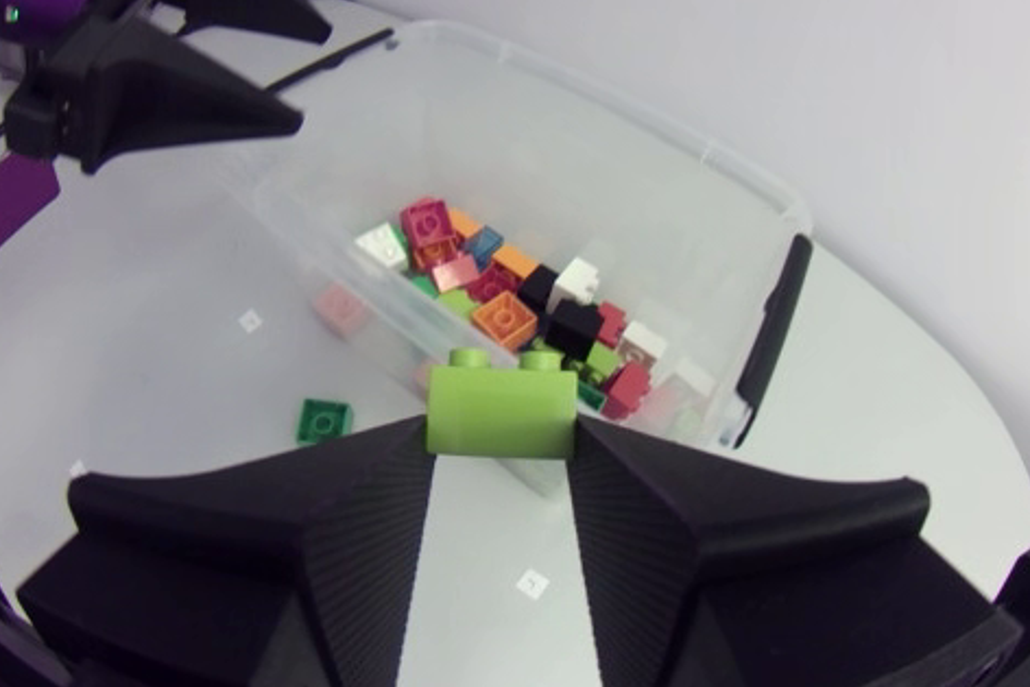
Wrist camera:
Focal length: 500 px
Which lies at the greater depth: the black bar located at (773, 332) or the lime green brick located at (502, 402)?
I'd go with the black bar.
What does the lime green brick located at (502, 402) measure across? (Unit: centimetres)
2 cm
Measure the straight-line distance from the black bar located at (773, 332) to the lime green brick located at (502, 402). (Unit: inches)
5 in
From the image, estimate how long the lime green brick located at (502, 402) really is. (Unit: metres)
It's 0.03 m long.
